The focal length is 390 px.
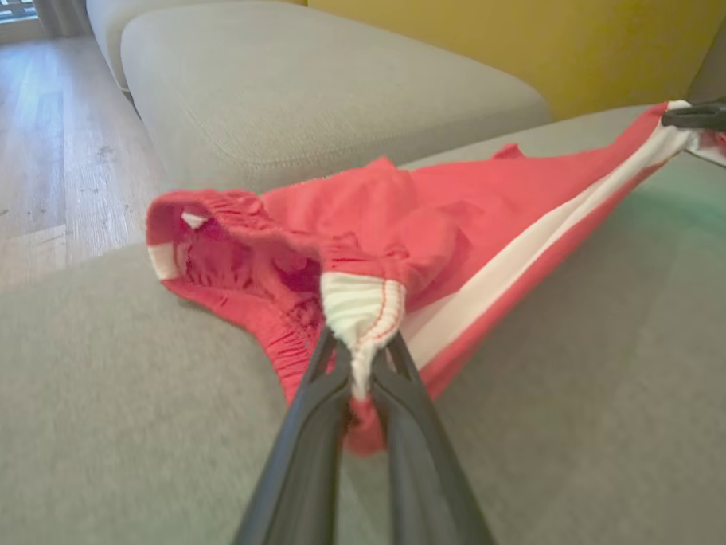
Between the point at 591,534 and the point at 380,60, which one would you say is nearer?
the point at 591,534

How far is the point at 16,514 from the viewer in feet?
0.410

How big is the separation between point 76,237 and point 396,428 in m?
1.047

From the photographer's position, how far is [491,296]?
0.158 m

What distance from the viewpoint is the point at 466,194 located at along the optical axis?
0.832 feet

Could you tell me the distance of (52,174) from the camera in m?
1.098

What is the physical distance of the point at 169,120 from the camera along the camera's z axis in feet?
2.004

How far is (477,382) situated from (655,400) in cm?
7.5

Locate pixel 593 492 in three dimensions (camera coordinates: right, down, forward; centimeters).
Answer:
(8.2, 7.8, 13.2)

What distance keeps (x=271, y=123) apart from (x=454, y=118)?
24.4cm

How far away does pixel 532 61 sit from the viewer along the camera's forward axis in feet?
2.273

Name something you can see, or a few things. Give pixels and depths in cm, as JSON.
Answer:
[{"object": "yellow backrest", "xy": [524, 37], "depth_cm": 69.2}]

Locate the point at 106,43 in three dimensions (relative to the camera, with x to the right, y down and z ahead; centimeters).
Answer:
(-87.6, -78.4, 131.8)

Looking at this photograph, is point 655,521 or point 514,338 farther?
point 514,338

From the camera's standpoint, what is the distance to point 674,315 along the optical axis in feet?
0.641

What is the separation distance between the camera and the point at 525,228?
20.8 centimetres

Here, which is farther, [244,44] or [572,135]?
[244,44]

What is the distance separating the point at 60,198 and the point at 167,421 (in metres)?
1.138
